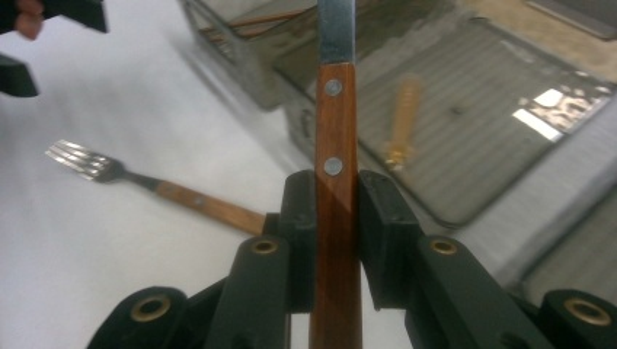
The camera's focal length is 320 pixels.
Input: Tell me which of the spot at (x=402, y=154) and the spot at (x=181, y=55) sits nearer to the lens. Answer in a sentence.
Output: From the camera's viewpoint, the closer of the spot at (x=402, y=154) and the spot at (x=181, y=55) is the spot at (x=402, y=154).
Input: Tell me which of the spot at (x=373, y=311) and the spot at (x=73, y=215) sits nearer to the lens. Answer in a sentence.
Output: From the camera's viewpoint, the closer of the spot at (x=373, y=311) and the spot at (x=73, y=215) is the spot at (x=373, y=311).
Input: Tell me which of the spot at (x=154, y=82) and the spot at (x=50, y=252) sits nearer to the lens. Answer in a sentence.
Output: From the camera's viewpoint, the closer of the spot at (x=154, y=82) and the spot at (x=50, y=252) is the spot at (x=50, y=252).
